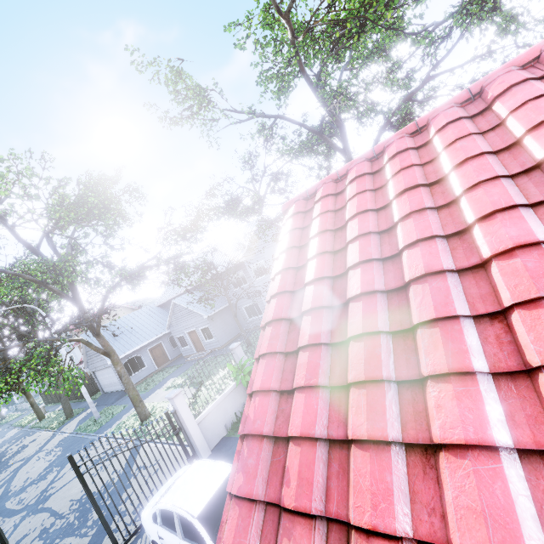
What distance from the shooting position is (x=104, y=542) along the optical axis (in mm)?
7773

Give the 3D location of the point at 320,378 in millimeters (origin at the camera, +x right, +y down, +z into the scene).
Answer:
(413, 901, 2297)

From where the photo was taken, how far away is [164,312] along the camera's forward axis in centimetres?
3069

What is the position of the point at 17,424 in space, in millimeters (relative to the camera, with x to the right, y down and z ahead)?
(-35653, 21368, 38094)

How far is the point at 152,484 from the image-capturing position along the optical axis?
9.42m

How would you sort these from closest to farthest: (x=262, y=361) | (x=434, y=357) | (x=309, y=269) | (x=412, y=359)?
(x=434, y=357) → (x=412, y=359) → (x=262, y=361) → (x=309, y=269)

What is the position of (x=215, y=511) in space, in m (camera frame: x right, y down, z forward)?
(-1.32, 5.58, 6.35)

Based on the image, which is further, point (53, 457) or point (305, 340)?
point (53, 457)

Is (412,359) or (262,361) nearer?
(412,359)

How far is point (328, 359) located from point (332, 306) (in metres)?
0.55

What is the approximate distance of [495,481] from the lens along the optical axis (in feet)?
4.30

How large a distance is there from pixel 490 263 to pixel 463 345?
651 mm

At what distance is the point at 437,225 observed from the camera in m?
2.38

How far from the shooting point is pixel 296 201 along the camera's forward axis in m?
4.54

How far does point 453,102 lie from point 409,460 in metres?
3.70

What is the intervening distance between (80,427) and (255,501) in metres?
25.9

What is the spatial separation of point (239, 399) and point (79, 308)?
9.06 m

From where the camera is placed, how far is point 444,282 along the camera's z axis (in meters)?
2.04

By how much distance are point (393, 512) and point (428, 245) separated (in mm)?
1862

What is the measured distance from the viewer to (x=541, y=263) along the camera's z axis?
65.9 inches

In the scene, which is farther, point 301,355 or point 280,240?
point 280,240

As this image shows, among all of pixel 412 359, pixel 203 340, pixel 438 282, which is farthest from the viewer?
pixel 203 340

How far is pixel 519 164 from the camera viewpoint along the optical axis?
2209 mm
